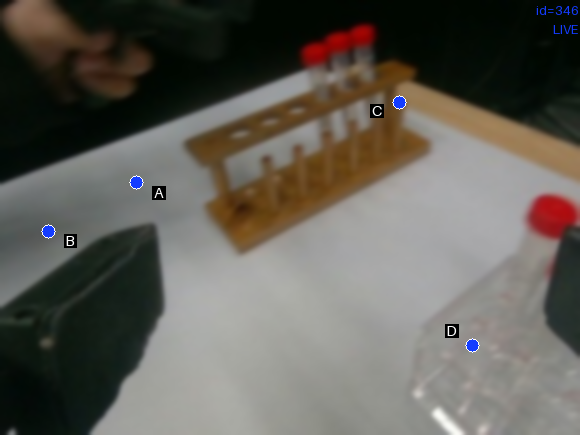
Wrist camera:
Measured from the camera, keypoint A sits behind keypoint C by seven centimetres.
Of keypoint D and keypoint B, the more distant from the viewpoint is keypoint B.
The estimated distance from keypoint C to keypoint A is twenty-nine centimetres.
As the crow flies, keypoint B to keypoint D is thirty-eight centimetres.
